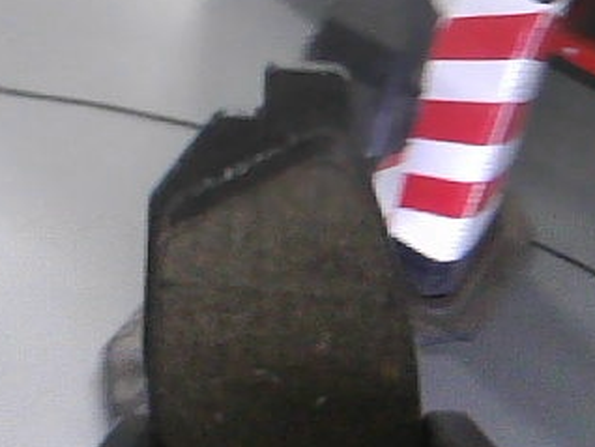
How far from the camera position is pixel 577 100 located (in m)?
1.887

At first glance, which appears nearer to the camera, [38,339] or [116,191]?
[38,339]

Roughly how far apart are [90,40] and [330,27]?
965 mm

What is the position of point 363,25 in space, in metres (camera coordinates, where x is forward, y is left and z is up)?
(0.839, -0.059, 0.179)

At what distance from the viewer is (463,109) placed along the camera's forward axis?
1.243 meters

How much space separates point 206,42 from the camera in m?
1.775

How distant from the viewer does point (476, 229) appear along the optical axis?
1405mm

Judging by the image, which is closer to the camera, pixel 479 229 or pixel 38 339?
pixel 38 339

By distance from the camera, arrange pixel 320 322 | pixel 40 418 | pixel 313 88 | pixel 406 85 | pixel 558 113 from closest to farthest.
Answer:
1. pixel 320 322
2. pixel 313 88
3. pixel 406 85
4. pixel 40 418
5. pixel 558 113

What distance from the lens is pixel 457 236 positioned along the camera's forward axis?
4.443 ft

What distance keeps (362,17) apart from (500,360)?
75.1cm

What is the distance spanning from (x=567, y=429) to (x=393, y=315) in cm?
134.2

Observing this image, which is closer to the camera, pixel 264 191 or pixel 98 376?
pixel 264 191

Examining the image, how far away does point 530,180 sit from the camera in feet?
5.595

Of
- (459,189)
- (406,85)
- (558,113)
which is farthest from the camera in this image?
(558,113)

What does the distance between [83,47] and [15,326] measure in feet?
2.038

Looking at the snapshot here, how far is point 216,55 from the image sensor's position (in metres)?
1.755

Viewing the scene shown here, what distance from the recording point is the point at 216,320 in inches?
4.58

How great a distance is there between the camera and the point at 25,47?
1662mm

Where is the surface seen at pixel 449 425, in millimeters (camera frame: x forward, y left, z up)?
(121, -20, -27)

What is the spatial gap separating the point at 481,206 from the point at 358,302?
126.7 centimetres

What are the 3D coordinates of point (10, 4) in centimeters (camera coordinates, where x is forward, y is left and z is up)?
(173.2, 53.5, 40.6)

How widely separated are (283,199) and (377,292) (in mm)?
17
